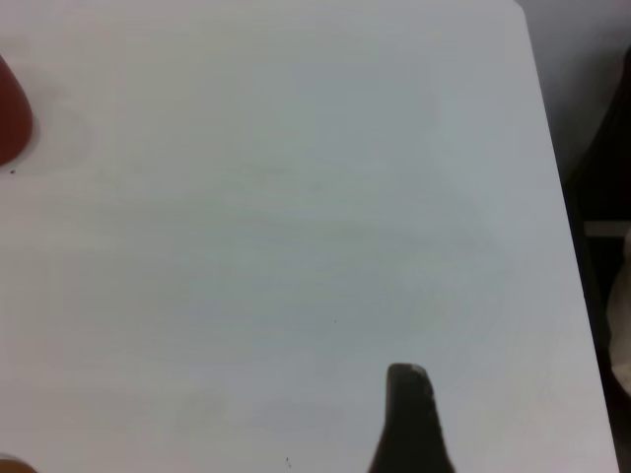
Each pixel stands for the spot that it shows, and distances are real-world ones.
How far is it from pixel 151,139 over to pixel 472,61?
339 mm
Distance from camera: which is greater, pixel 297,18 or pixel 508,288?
pixel 297,18
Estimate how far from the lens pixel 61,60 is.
580 mm
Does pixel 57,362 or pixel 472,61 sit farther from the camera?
pixel 472,61
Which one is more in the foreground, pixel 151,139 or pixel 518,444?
pixel 518,444
